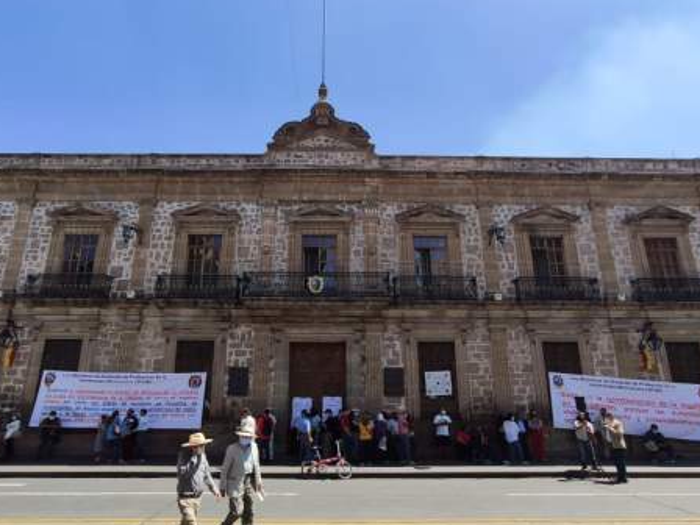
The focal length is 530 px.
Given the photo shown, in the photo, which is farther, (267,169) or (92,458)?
(267,169)

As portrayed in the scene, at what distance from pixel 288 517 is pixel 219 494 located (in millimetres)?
2481

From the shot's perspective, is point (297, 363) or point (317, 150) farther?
point (317, 150)

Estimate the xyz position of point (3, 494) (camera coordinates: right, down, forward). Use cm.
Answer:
(-683, 458, 1009)

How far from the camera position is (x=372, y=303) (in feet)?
59.2

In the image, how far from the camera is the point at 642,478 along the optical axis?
13018 mm

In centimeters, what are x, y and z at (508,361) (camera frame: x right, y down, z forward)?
(533, 336, 1778)

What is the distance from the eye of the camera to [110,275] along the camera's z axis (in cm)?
1857

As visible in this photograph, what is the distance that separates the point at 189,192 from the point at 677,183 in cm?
1884

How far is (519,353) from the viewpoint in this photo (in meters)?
17.9

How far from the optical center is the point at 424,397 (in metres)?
17.4

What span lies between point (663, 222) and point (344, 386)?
13546mm

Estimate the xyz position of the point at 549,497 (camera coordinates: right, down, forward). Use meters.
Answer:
(3.86, 4.56, 10.12)

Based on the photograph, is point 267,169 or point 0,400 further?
point 267,169

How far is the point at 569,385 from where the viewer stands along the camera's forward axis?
56.1 ft

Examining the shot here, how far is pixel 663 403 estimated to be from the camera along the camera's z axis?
672 inches

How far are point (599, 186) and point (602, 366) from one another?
23.6ft

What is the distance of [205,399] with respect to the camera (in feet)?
55.7

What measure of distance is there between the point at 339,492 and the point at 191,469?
5558mm

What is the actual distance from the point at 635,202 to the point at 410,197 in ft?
28.5

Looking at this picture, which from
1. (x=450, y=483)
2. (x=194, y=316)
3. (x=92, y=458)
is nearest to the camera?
(x=450, y=483)

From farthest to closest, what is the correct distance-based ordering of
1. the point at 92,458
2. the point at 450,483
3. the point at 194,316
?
the point at 194,316 > the point at 92,458 > the point at 450,483

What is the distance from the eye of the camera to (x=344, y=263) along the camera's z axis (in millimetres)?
19174
